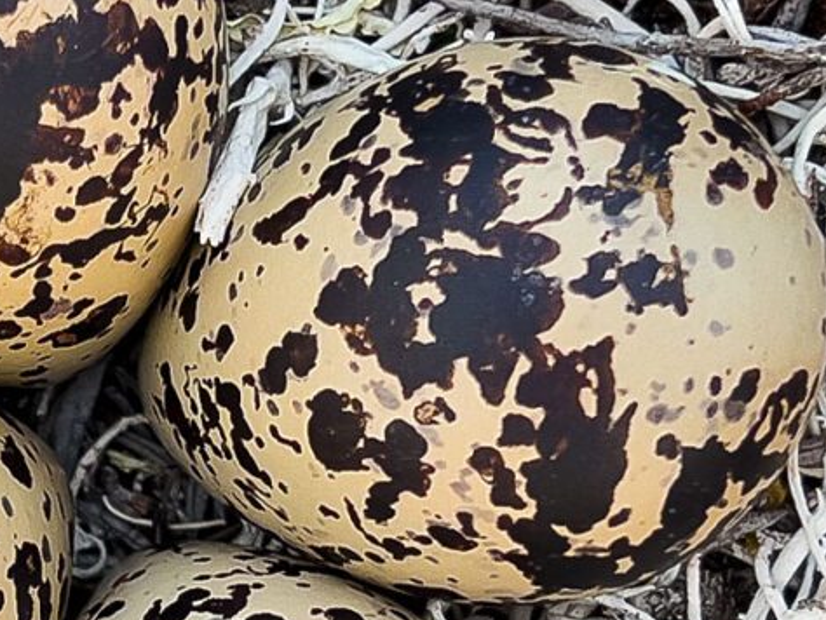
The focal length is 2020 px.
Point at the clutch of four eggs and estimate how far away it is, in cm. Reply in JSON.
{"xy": [286, 361], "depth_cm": 12.9}
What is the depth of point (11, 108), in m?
0.120
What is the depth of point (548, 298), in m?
0.121
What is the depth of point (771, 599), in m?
0.141
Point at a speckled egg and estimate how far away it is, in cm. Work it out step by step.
Position in the image: (497, 324)
Opposite edges: (150, 397), (819, 258)
Apparent size = sqrt((819 - 150)^2 + (397 - 258)^2) = 683 px
True size: about 4.2 cm
Depth = focal length * true size / apparent size = 2020 * 4.2 / 683 = 12.4 cm
